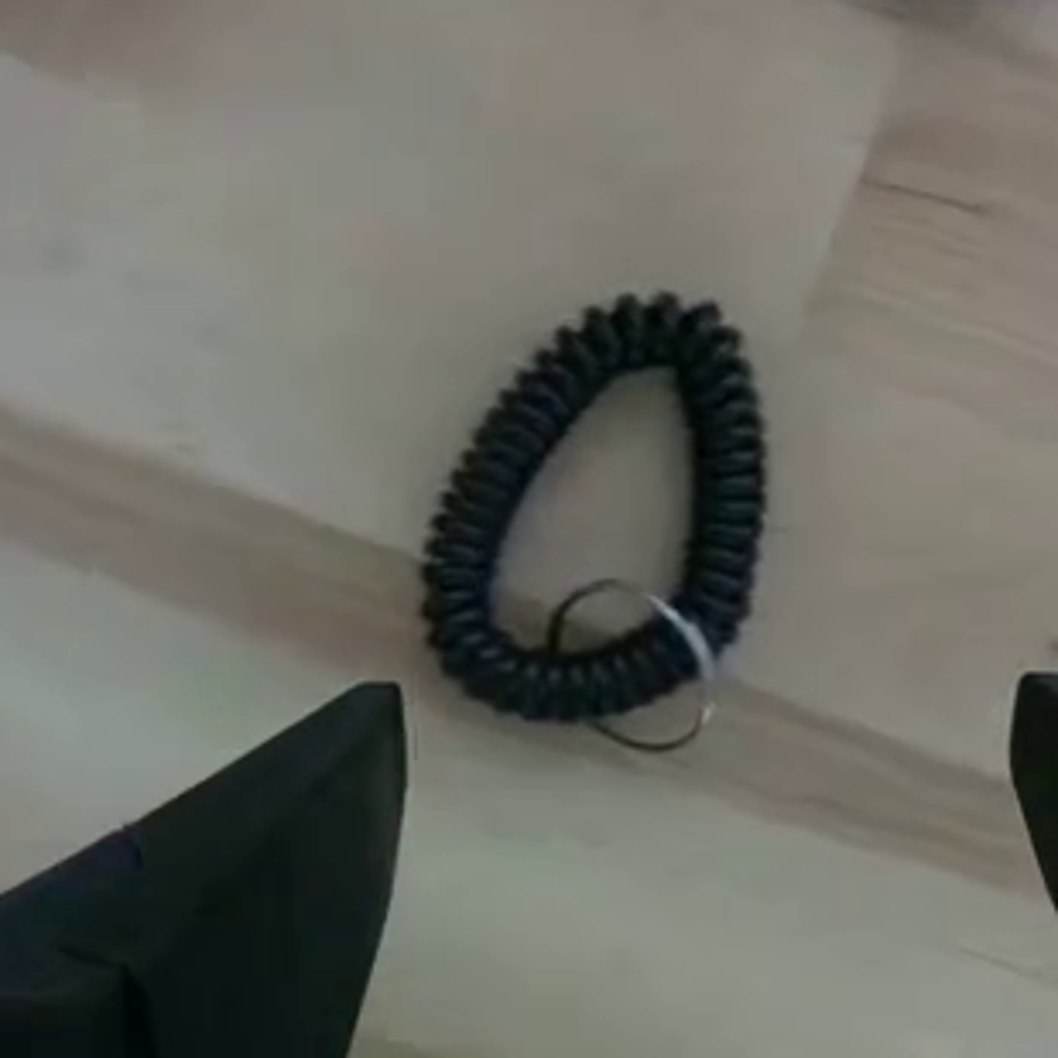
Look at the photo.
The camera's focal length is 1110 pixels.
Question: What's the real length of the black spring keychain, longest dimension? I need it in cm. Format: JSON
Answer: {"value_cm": 6}

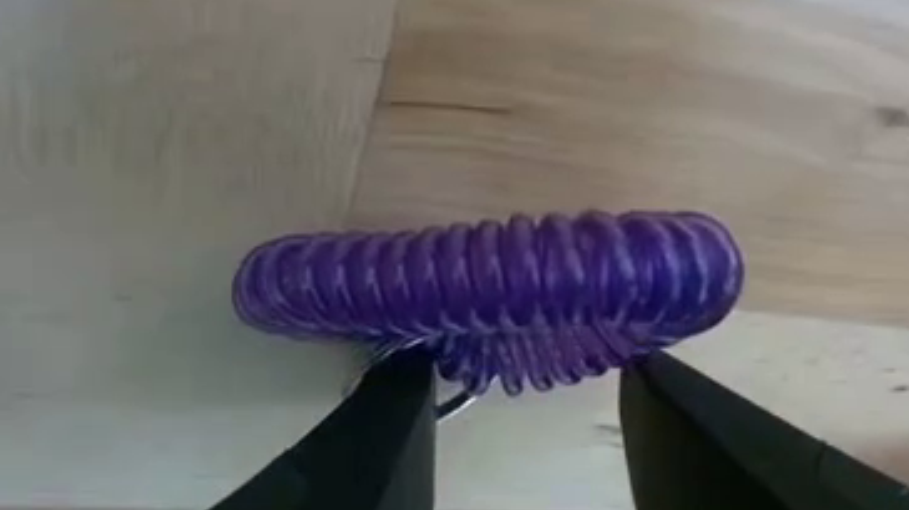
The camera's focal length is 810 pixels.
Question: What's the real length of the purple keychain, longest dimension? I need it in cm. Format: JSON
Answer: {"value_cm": 6}

